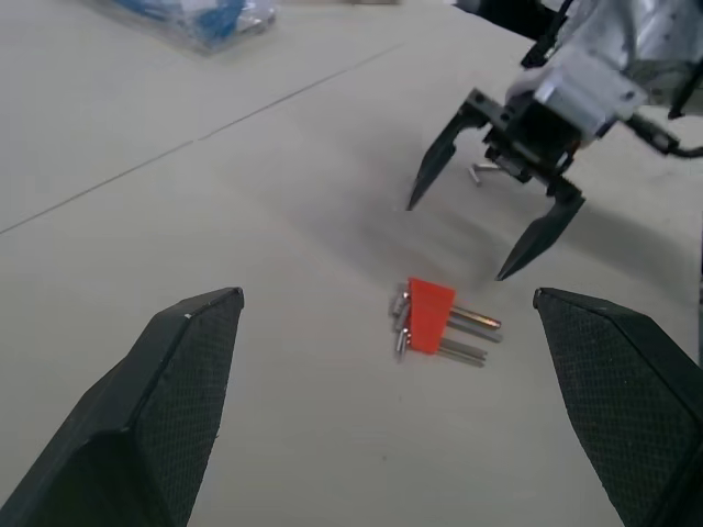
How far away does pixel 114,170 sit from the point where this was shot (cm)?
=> 29.7 cm
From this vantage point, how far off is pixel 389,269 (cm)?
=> 27.9 cm
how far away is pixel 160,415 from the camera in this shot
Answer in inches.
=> 2.5 in
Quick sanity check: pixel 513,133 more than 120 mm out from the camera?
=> Yes
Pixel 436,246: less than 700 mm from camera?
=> Yes
